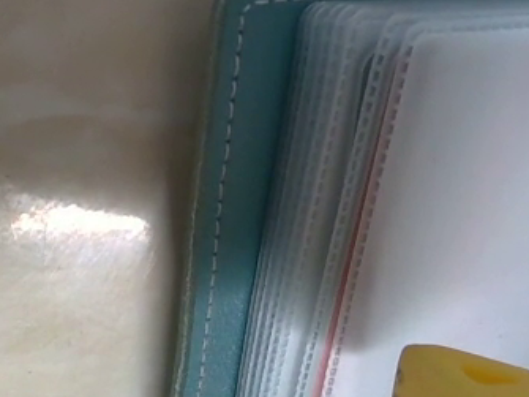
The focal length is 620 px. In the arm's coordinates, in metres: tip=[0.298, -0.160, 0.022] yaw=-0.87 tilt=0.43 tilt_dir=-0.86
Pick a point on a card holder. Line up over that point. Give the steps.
Card holder: at (226, 234)
Spot straight below the gripper: (170, 354)
Error right in the image ≈ 0.008 m
Error up in the image ≈ 0.021 m
Image right, in the arm's axes = (cos(yaw), sin(yaw)) = (cos(-0.87), sin(-0.87)) = (0.645, -0.764)
Image up, in the arm's axes = (-sin(yaw), cos(yaw)) = (0.764, 0.645)
Move = error right · image right + error up · image up = 0.008 · (0.645, -0.764) + 0.021 · (0.764, 0.645) = (0.021, 0.007) m
Target = tip + move = (0.298, -0.160) + (0.021, 0.007) = (0.319, -0.153) m
Distance to move = √(0.021² + 0.007²) = 0.022 m
Lined up before the move (within 0.02 m)? 0.022 ≥ 0.02, so no
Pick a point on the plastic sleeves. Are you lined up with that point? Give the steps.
Plastic sleeves: at (502, 171)
Spot straight below the gripper: (170, 354)
Error right in the image ≈ 0.047 m
Error up in the image ≈ 0.028 m
Image right, in the arm's axes = (cos(yaw), sin(yaw)) = (cos(-0.87), sin(-0.87)) = (0.645, -0.764)
Image up, in the arm's axes = (-sin(yaw), cos(yaw)) = (0.764, 0.645)
Move = error right · image right + error up · image up = 0.047 · (0.645, -0.764) + 0.028 · (0.764, 0.645) = (0.052, -0.018) m
Target = tip + move = (0.298, -0.160) + (0.052, -0.018) = (0.350, -0.178) m
Distance to move = √(0.052² + (-0.018)²) = 0.055 m
Lined up (within 0.02 m)? 0.055 ≥ 0.02, so no
